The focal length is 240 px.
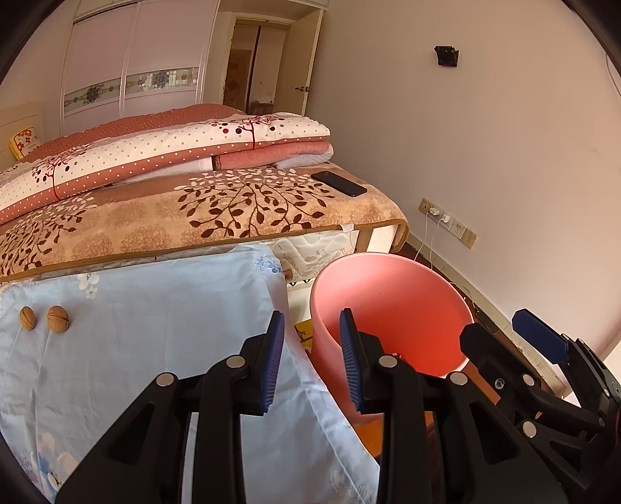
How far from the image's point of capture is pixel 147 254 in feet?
1.210

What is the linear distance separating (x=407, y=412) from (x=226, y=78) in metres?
3.701

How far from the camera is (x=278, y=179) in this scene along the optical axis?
60.0cm

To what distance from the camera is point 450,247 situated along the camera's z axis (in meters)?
1.213

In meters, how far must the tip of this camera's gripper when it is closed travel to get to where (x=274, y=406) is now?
0.122

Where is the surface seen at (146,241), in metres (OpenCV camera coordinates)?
(-0.304, -0.026, 0.363)

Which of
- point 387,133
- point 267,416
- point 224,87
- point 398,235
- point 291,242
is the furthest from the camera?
point 224,87

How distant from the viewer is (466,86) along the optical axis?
856 millimetres

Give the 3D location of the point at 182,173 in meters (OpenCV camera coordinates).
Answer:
(-0.347, -0.223, 0.550)

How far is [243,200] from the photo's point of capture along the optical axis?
19.16 inches

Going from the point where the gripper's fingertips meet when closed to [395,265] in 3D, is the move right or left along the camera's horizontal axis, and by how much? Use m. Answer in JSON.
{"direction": "right", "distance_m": 0.134}

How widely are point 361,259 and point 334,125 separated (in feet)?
6.699

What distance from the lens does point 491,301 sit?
1.003 meters

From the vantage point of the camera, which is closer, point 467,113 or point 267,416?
point 267,416

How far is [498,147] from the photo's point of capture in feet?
2.728

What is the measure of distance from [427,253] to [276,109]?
279.6 cm

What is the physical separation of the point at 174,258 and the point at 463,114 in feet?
4.763

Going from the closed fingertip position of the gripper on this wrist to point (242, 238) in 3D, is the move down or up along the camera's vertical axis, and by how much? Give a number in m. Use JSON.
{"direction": "up", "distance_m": 0.068}

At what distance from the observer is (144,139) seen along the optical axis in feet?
1.477

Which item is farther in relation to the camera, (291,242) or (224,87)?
(224,87)

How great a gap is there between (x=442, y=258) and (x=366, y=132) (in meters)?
1.115

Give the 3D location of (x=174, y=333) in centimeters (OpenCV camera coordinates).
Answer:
(-15.7, 8.8, 23.1)

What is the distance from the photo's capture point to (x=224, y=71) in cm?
217.0

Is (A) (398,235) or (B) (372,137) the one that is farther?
(B) (372,137)

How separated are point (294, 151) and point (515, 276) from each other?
117.2cm

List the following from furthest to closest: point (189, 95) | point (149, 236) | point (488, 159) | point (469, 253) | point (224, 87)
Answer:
point (224, 87), point (189, 95), point (469, 253), point (488, 159), point (149, 236)

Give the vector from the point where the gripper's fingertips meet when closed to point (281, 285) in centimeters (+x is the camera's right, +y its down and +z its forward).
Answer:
(-4.2, 0.7, 20.4)
